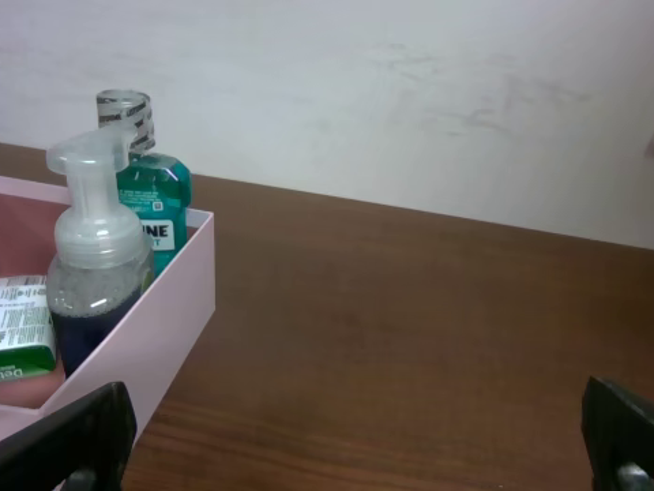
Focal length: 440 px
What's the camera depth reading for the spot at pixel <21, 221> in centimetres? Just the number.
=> 34.9
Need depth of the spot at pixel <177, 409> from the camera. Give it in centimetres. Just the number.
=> 29.1
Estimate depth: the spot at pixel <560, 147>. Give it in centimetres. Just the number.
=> 55.4
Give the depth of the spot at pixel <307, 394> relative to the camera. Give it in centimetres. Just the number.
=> 31.2
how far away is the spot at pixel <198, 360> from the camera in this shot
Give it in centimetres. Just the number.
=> 33.1
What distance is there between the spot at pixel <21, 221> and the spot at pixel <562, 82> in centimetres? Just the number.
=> 57.3
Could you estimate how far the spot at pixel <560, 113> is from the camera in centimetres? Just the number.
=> 53.4
